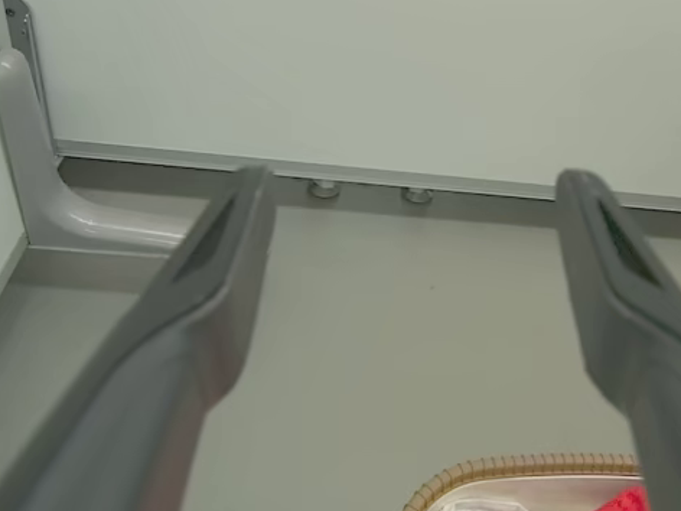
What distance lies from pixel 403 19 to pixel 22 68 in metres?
0.326

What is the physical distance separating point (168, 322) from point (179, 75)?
25.33 inches

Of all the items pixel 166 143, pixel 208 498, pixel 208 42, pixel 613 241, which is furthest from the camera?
pixel 166 143

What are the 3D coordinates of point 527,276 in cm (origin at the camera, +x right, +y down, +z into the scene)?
(21.1, 2.2, 78.4)

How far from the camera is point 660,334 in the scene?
78mm

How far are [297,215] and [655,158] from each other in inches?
16.06

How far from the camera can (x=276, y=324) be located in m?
0.709

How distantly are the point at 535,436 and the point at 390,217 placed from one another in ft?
0.992

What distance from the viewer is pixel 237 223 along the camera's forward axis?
95 millimetres

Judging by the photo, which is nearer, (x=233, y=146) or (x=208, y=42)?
(x=208, y=42)

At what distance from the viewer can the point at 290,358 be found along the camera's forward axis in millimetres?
682

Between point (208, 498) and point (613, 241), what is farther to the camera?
point (208, 498)

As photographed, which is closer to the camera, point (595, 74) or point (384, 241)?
point (595, 74)

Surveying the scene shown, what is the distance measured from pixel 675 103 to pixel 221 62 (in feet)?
1.532

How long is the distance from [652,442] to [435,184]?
0.710m

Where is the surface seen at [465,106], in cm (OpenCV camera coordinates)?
(13.0, -15.4, 70.2)

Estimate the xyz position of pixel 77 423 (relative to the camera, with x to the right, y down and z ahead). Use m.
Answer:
(-0.025, 0.016, 0.072)

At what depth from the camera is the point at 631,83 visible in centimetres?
67.8

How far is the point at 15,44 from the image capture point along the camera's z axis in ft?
2.144

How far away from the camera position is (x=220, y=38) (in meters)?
0.652

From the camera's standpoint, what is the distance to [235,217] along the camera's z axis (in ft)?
0.314

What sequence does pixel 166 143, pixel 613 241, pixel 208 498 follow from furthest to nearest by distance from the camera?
pixel 166 143
pixel 208 498
pixel 613 241

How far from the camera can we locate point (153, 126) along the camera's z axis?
727 mm
